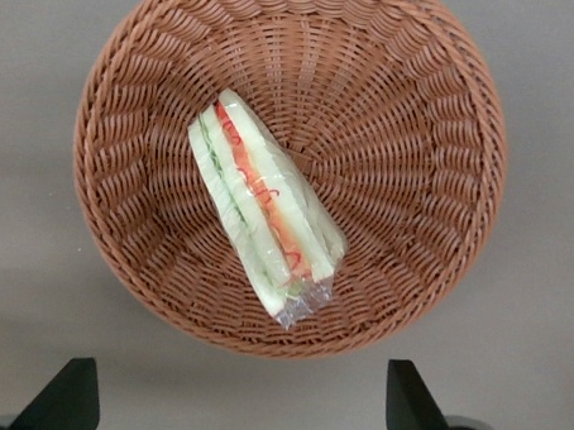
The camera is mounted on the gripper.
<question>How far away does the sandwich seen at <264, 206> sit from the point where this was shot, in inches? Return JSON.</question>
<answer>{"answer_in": 11.8}</answer>
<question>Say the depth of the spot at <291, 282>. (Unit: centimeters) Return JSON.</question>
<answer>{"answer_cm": 28.3}</answer>
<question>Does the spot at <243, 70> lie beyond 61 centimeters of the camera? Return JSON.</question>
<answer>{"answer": false}</answer>
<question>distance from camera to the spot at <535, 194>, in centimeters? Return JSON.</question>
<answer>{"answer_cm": 39.6}</answer>
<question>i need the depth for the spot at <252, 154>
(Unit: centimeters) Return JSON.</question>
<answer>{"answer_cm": 31.1}</answer>
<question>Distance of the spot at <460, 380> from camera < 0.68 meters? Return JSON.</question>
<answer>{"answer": true}</answer>
